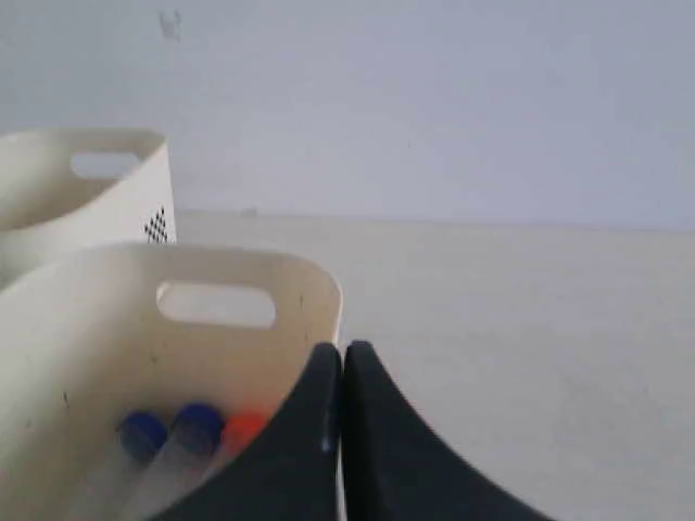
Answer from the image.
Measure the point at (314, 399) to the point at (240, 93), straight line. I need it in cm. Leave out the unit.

60.2

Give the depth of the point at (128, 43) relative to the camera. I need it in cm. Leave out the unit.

63.0

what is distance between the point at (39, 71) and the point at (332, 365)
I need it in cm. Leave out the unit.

71.3

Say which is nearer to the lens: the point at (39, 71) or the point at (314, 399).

point at (314, 399)

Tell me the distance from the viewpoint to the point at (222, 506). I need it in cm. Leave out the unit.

6.1

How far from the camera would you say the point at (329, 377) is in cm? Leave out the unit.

9.8

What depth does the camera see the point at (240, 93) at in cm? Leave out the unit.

64.3

